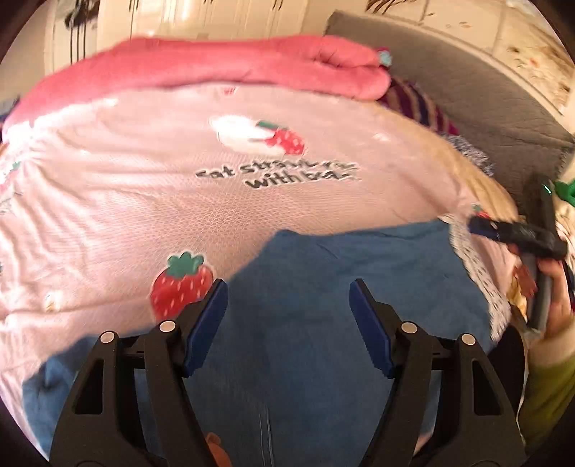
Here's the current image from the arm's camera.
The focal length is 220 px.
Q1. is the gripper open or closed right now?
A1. The gripper is open, with its two dark fingers spread apart.

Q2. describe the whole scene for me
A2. A dark blue cloth lies crumpled on a pale pink bed cover printed with strawberries and lettering. Two dark gripper fingers reach in from the bottom edge, and another dark gripper is visible at the right. A rolled pink fabric lies along the far side, with blurry items behind it.

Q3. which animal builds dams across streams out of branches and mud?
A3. Beavers build dams out of branches and mud.

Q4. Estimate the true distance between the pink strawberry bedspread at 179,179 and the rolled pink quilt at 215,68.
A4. 42.3 centimeters.

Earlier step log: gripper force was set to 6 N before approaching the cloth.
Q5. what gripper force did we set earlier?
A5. The gripper force was set to 6 N.

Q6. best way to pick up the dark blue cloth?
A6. pinch a raised fold, lift slowly

